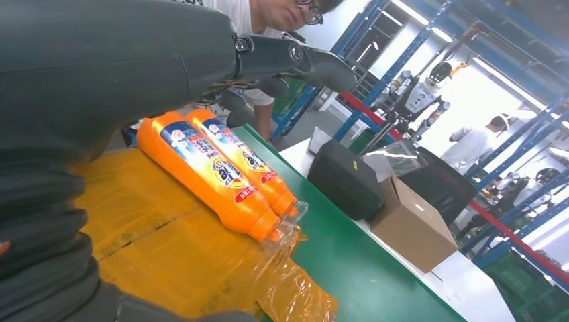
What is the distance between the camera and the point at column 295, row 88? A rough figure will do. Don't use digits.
two hundred fifty-eight centimetres
